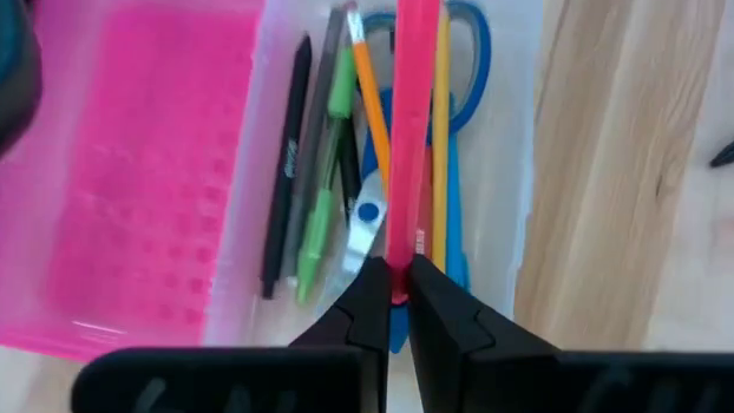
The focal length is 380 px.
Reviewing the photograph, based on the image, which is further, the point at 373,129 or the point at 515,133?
the point at 515,133

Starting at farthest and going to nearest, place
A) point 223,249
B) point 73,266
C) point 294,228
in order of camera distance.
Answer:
1. point 73,266
2. point 294,228
3. point 223,249

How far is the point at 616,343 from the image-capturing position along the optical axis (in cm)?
18.3

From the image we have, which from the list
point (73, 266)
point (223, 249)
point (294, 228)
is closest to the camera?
point (223, 249)

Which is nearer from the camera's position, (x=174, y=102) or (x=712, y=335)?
(x=712, y=335)

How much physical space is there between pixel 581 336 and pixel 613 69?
14.0cm

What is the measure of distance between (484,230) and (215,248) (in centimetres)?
14.4

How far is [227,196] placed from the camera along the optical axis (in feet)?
0.69

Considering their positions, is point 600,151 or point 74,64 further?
point 74,64

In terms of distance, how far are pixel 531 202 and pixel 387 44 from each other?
0.361ft

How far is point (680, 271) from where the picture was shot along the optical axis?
0.604 feet

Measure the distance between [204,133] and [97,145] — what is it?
0.07 metres

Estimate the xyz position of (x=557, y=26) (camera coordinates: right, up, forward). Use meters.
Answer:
(0.104, 0.098, 0.208)

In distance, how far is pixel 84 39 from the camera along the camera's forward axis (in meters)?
0.22

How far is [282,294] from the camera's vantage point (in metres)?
0.19

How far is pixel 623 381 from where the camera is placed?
3.5 cm

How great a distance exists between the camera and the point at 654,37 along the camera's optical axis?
20.1 centimetres

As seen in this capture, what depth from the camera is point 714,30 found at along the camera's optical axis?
19.8 cm

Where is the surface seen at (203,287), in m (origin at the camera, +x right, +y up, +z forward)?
(-0.088, -0.044, 0.205)

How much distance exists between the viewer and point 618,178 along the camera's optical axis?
0.634 ft

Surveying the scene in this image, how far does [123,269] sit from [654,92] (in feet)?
0.99

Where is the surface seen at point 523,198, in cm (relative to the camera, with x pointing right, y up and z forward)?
(8.1, 0.4, 19.7)

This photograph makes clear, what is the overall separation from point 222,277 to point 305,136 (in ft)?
0.26
